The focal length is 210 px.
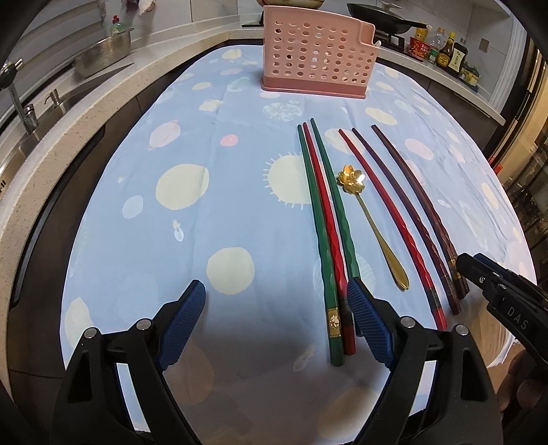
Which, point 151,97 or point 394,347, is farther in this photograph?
point 151,97

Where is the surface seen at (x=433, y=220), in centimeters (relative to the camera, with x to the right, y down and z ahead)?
(15.9, -0.2, 16.8)

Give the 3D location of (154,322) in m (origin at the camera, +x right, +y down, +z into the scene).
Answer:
(-0.051, 0.043, 0.072)

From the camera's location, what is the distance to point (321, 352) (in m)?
0.111

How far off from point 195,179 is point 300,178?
0.310 feet

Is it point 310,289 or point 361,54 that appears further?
point 361,54

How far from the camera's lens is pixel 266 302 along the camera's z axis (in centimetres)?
12.8

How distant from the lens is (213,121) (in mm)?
228

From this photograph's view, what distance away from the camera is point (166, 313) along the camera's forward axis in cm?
8.0

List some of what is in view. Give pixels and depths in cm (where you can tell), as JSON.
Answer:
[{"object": "gold flower-bowl spoon", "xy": [371, 223], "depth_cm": 16.4}, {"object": "pink perforated utensil holder", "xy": [316, 51], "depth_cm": 22.8}, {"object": "blue tablecloth", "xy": [212, 144], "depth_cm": 20.5}, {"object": "pan", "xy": [383, 17]}]

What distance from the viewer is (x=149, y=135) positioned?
216mm

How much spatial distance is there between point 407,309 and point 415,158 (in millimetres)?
191

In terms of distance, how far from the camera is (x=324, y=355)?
0.361 ft

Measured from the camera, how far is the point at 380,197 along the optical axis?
179mm

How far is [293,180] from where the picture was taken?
183 millimetres

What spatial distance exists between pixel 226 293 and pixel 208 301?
14mm

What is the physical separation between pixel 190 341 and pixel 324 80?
36.3cm

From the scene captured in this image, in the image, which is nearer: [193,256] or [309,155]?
[193,256]
